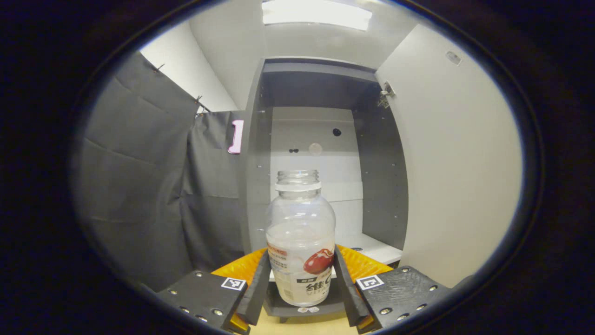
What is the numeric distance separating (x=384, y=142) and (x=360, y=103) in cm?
24.6

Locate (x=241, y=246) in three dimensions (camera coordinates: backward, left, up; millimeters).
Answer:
(-810, 366, -581)

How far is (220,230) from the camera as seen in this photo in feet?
2.654

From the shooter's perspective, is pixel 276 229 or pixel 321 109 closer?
pixel 276 229

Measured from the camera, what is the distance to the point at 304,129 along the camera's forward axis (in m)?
0.603

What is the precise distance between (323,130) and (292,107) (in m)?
0.185

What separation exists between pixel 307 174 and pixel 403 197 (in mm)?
338

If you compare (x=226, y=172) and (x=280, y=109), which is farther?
(x=226, y=172)

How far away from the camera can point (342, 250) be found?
0.120m

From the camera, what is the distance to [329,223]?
4.29 inches

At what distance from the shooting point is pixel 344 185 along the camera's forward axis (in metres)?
0.562

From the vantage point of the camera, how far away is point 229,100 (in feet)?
8.121

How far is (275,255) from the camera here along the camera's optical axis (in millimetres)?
102

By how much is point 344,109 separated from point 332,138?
0.187 m

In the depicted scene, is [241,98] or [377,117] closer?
[377,117]

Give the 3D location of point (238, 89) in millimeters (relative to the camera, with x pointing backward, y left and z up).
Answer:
(-2360, 1138, 1766)

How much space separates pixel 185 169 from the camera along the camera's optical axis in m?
0.874

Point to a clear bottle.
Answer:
(300, 242)
